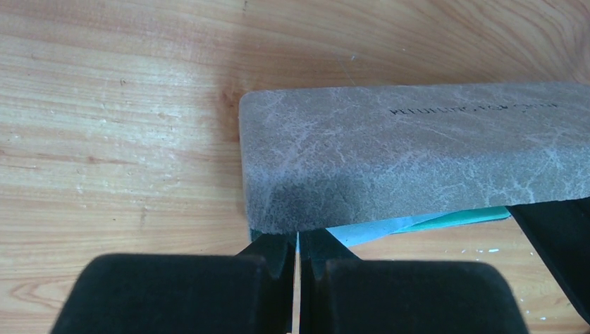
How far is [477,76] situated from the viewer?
157mm

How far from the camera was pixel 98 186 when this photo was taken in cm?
14.6

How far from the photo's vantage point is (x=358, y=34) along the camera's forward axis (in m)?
0.14

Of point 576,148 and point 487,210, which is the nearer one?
point 576,148

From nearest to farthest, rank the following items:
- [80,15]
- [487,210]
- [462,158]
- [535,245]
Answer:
1. [462,158]
2. [80,15]
3. [535,245]
4. [487,210]

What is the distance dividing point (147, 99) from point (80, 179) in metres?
0.05

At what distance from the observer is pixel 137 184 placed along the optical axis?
149mm

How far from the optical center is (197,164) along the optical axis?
150 mm

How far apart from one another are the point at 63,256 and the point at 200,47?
0.423 ft

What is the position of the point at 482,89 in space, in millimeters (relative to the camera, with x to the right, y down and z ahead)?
(79, -32, 125)

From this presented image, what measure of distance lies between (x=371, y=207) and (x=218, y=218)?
10.9 cm

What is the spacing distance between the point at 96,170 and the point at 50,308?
9.4 cm

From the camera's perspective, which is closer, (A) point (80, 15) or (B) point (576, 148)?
(B) point (576, 148)

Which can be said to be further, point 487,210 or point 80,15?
point 487,210

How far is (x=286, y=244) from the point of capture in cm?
9.1

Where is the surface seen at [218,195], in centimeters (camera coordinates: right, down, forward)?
(-4.0, 1.5, 15.9)

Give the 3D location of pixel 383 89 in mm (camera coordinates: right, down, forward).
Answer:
(37, -33, 127)

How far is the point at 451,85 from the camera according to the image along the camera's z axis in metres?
0.13

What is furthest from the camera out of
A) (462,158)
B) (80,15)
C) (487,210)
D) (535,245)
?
(487,210)

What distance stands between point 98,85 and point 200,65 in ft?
0.14

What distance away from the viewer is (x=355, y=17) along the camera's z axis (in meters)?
0.13

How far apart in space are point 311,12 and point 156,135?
88mm

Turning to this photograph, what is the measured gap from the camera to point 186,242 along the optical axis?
168 mm
